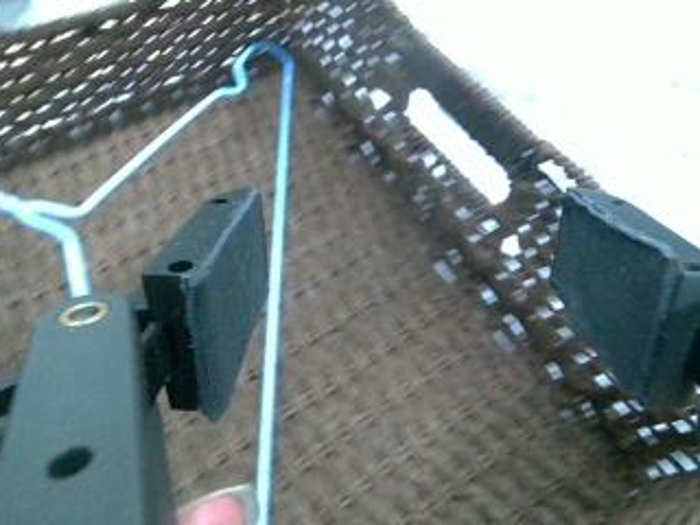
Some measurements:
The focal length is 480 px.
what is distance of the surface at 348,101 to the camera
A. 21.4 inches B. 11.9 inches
B.
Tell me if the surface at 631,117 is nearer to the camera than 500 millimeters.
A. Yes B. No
A.
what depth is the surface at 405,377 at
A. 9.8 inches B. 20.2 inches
A.
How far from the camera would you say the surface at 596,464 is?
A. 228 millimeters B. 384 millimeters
A.
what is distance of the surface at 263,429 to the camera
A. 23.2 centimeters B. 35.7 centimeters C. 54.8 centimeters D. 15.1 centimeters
A.
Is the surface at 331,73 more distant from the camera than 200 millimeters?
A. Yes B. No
A.
